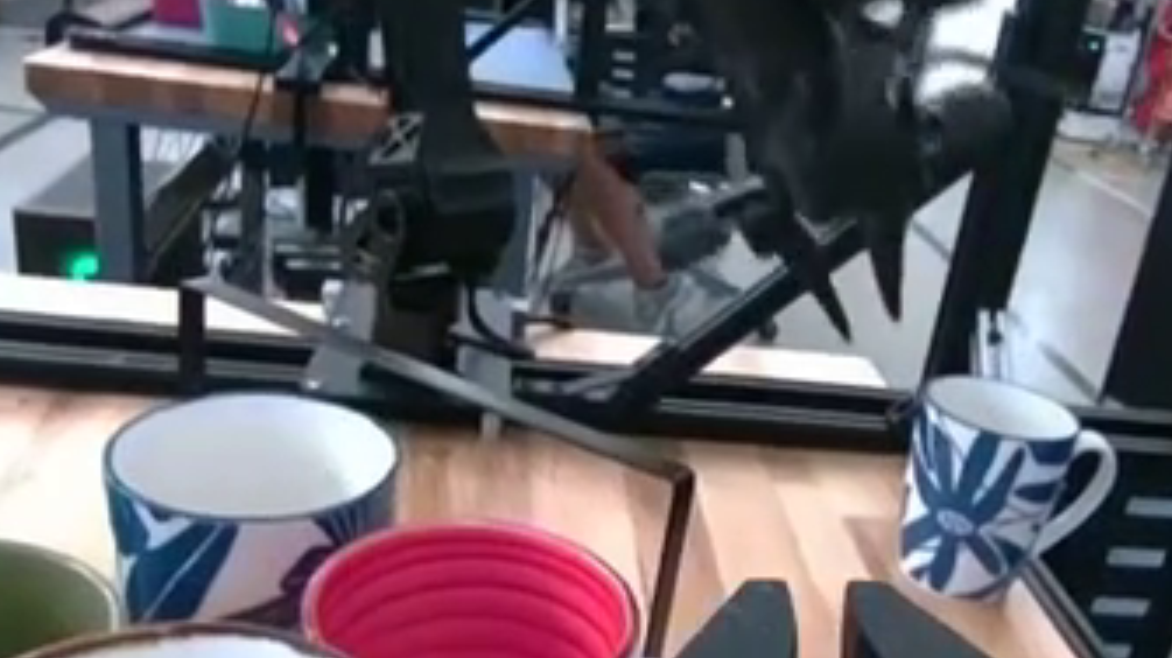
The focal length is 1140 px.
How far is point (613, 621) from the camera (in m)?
0.314
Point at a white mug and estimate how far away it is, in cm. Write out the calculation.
Pixel: (1002, 442)
Edge pixels: (986, 595), (1027, 389)
Apparent span = √((1027 - 986)² + (595 - 389)²) = 210 px
Real span ≈ 11.5 cm
Distance = focal length · real span / apparent span = 1140 · 11.5 / 210 = 62.4 cm
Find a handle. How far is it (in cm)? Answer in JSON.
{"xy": [1093, 442], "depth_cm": 61.3}
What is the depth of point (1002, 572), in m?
0.621
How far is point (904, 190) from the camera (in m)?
0.518
